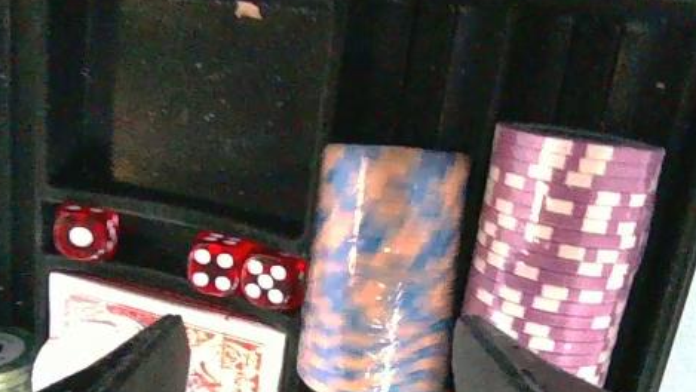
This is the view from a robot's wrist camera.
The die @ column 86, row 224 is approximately 2.1 centimeters in width.
